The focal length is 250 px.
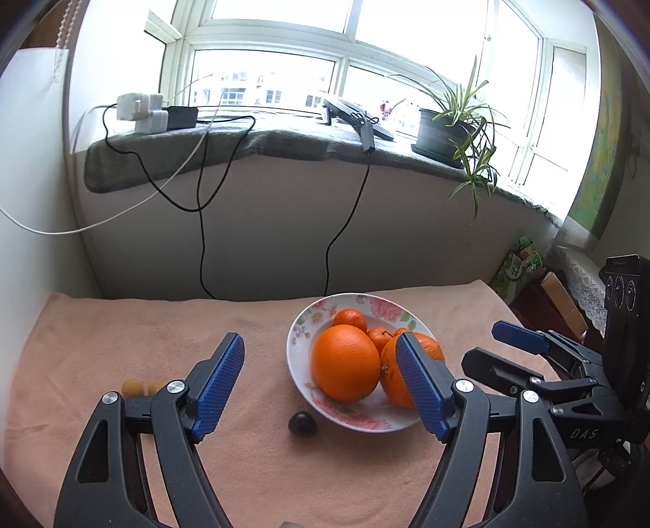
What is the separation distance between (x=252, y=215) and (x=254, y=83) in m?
0.883

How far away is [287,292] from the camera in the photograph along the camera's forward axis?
510 millimetres

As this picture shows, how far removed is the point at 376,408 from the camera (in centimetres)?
21.6

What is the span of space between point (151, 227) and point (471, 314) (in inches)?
22.21

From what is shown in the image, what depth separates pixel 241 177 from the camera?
348mm

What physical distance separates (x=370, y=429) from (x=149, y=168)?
432 millimetres

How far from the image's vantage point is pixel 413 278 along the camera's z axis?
2.005 ft

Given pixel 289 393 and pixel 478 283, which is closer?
pixel 289 393

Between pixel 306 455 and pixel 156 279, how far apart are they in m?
0.404

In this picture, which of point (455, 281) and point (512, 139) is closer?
point (455, 281)

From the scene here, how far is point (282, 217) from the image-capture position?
0.408m

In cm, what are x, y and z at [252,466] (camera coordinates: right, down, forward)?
(-5.8, 16.9, 16.0)

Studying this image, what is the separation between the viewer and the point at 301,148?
349 millimetres

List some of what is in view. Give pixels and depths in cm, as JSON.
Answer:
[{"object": "dark plum", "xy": [302, 423], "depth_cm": 18.5}]

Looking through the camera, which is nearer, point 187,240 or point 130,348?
point 130,348

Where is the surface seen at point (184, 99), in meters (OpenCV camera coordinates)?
(-0.574, -0.722, 0.757)

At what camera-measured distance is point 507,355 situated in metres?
0.301

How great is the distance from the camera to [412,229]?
0.508 m
